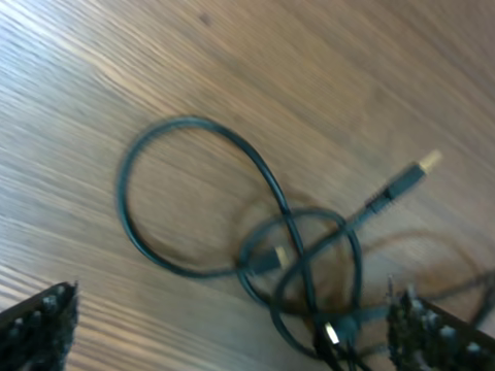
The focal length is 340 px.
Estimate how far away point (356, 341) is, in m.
0.281
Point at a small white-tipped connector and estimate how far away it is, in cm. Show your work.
Position in the image: (430, 160)
Endpoints: (421, 169), (439, 151)
Apparent span = √((439 - 421)² + (169 - 151)²) = 25 px
Physical span ≈ 2.0 cm
Distance = focal length × physical span / apparent span = 340 × 2.0 / 25 = 27.2 cm
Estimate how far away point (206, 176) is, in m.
0.217
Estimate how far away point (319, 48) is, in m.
0.221
